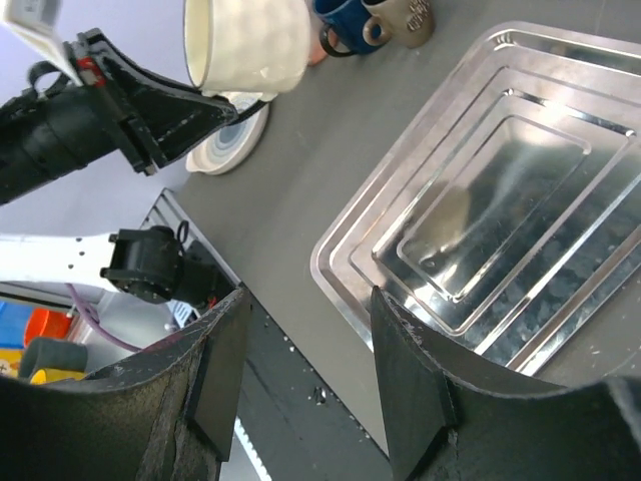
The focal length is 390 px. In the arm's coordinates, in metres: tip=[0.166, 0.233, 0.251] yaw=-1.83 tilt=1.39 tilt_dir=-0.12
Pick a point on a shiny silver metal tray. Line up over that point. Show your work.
Shiny silver metal tray: pixel (495, 219)
Spot straight below the gripper: (489, 374)
Gap right in the picture: about 0.031 m
Gap up in the picture: about 0.131 m
Picture right, in the arm's axes = (cos(yaw), sin(yaw)) = (cos(-1.83), sin(-1.83)) = (-0.256, -0.967)
Picture up, in the arm's axes = (-sin(yaw), cos(yaw)) = (0.967, -0.256)
Move = gap right * picture right + gap up * picture up = 0.031 * (-0.256, -0.967) + 0.131 * (0.967, -0.256) = (0.119, -0.064) m
Goal = tip + move = (0.166, 0.233) + (0.119, -0.064) = (0.285, 0.169) m
Length of the move = sqrt(0.119^2 + (-0.064)^2) = 0.135 m
Lined up to begin with (within 0.02 m)? 0.135 >= 0.02, so no
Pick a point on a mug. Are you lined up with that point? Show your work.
Mug: pixel (247, 45)
Spot straight below the gripper: (489, 374)
Gap right in the picture: about -0.070 m
Gap up in the picture: about 0.213 m
Picture right, in the arm's axes = (cos(yaw), sin(yaw)) = (cos(-1.83), sin(-1.83)) = (-0.256, -0.967)
Picture up, in the arm's axes = (-sin(yaw), cos(yaw)) = (0.967, -0.256)
Move = gap right * picture right + gap up * picture up = -0.070 * (-0.256, -0.967) + 0.213 * (0.967, -0.256) = (0.224, 0.013) m
Goal = tip + move = (0.166, 0.233) + (0.224, 0.013) = (0.390, 0.246) m
Length of the move = sqrt(0.224^2 + 0.013^2) = 0.224 m
Lined up (within 0.02 m)? 0.224 >= 0.02, so no
